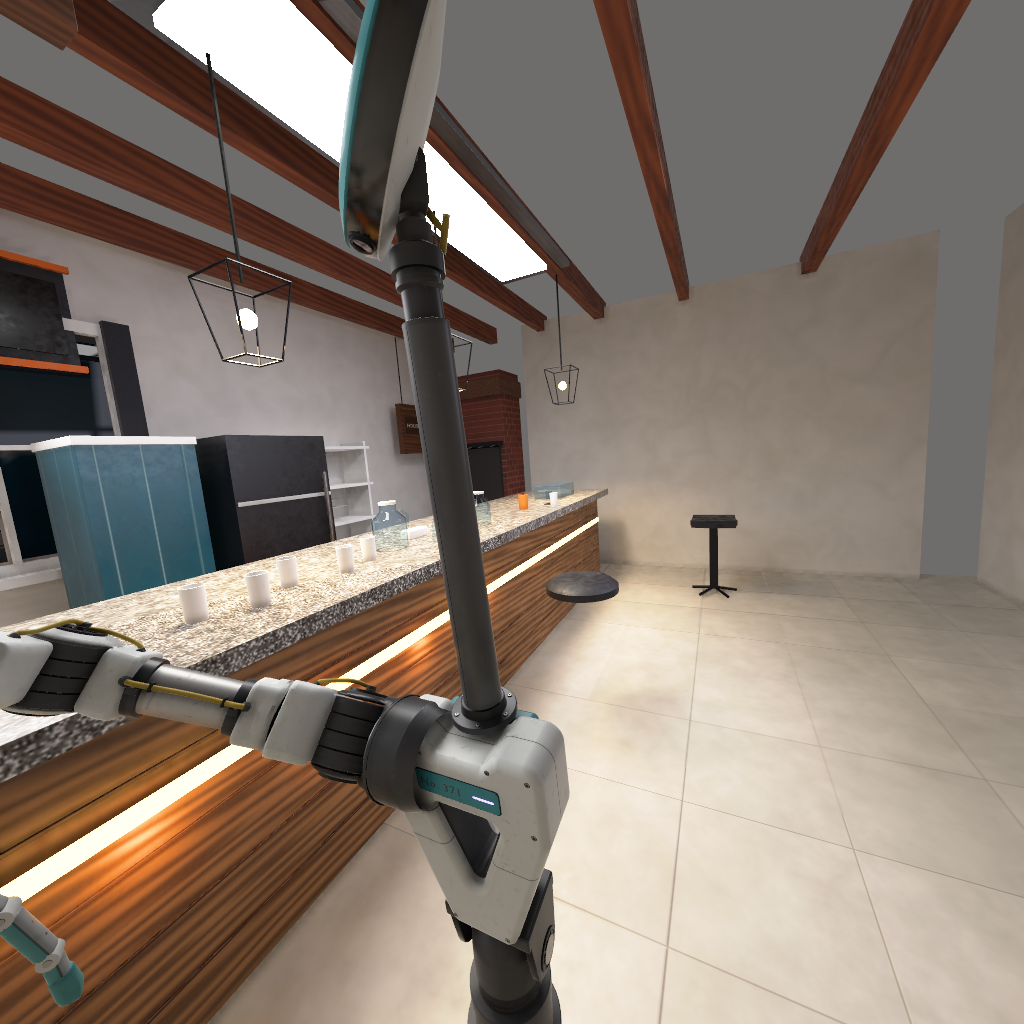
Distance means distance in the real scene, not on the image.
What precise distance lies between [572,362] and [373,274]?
2.674 metres

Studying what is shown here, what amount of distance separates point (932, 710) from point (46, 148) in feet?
17.866

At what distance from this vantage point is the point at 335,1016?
1196mm

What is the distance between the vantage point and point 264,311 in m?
4.022

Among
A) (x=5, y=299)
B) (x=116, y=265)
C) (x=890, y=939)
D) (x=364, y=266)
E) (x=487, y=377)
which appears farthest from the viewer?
(x=487, y=377)

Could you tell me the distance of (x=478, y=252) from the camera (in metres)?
3.288

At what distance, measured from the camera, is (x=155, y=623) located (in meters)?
1.400

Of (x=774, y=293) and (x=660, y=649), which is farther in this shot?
(x=774, y=293)

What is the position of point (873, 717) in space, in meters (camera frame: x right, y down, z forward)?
(1.984, 1.128, 2.275)

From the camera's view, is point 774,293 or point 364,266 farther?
point 774,293

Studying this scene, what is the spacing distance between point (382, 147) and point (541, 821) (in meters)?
0.668

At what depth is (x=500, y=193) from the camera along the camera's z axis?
8.756 feet

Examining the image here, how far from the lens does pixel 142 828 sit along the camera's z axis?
3.507 ft

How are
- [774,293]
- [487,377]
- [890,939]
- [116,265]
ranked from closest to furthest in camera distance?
1. [890,939]
2. [116,265]
3. [774,293]
4. [487,377]

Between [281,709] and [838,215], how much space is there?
4648mm

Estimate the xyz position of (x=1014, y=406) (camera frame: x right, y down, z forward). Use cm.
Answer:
(435.9, -91.5, 359.5)

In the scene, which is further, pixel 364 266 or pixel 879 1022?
pixel 364 266

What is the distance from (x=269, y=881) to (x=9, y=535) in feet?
8.967

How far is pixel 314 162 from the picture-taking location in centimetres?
242.5

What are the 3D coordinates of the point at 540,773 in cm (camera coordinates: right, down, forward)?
(3.1, 28.6, 45.4)

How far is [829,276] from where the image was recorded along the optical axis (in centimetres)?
423.7

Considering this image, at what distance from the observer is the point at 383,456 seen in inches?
214.03

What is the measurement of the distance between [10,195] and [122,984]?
3.820 m
